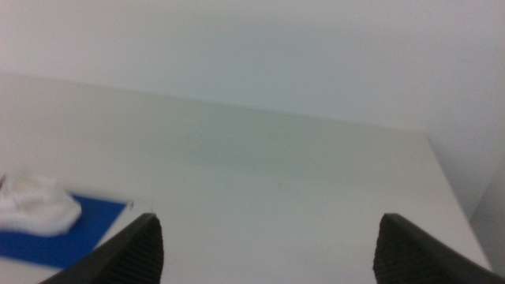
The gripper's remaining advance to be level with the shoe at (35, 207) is 8.4 inches.
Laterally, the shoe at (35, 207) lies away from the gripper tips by 8.8 inches left.
